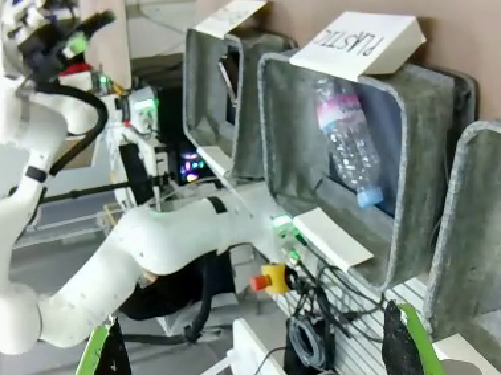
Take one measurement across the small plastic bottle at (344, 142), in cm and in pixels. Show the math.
Real size ≈ 5.3 cm
Edge pixels: (330, 148), (369, 134)
Size in pixels = √((369 - 330)² + (148 - 134)²) = 41 px
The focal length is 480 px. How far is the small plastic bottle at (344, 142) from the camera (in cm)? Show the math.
Depth = focal length · real size / size in pixels = 480 · 5.3 / 41 = 62.0 cm
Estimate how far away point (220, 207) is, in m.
1.04
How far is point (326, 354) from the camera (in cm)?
106.5
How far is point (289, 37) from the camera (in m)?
0.72
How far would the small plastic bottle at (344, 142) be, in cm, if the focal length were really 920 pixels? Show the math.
Depth = focal length · real size / size in pixels = 920 · 5.3 / 41 = 118.9 cm
